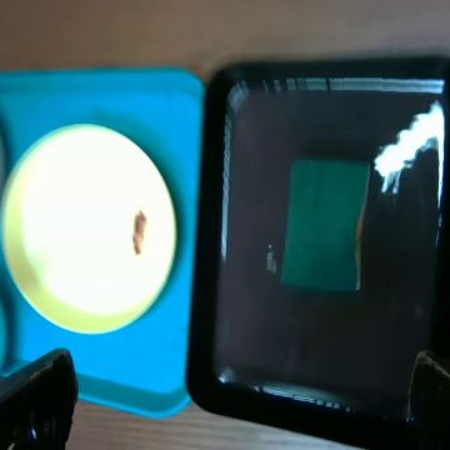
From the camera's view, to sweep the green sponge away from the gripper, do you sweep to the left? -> No.
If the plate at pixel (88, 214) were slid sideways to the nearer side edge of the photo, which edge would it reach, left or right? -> Left.
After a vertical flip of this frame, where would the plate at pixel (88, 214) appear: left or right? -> Left.
